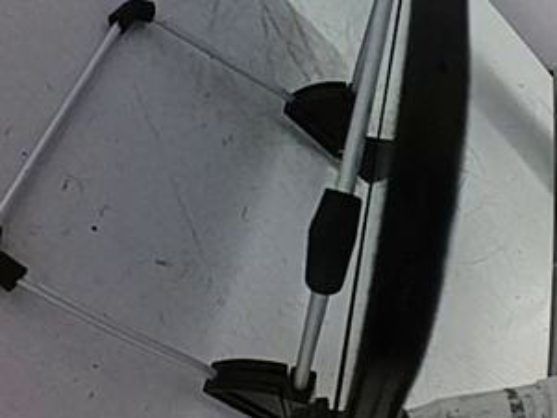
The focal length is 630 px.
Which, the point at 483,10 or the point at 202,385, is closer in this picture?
the point at 202,385

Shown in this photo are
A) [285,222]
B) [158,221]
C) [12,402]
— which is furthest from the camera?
[285,222]

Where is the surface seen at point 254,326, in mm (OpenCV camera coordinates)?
(-11, 52, 275)

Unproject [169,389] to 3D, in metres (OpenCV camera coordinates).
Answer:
(-0.043, 0.070, 0.238)

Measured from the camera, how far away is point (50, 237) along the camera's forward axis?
0.755ft

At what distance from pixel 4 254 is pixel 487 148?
1.239 ft

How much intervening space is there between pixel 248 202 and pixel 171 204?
0.04 m

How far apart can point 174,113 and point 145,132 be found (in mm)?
21

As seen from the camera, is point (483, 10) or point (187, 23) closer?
point (187, 23)

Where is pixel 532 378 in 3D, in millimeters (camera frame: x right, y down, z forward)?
(167, 120, 395)

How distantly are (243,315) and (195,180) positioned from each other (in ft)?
0.21

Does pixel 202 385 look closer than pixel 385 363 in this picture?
No

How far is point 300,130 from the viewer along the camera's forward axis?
34.3 cm

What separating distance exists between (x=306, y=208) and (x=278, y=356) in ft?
0.27

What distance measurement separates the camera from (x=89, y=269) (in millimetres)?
236

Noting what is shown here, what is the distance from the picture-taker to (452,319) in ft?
1.20

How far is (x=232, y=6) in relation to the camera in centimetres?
34.4

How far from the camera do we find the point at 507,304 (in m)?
0.41

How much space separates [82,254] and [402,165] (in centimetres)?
20.7

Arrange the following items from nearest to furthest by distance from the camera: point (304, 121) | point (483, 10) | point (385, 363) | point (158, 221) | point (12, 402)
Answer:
1. point (385, 363)
2. point (12, 402)
3. point (158, 221)
4. point (304, 121)
5. point (483, 10)

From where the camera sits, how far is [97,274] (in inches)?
9.33

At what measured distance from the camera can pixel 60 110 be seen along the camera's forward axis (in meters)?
0.25

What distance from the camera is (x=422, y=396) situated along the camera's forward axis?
1.061 ft
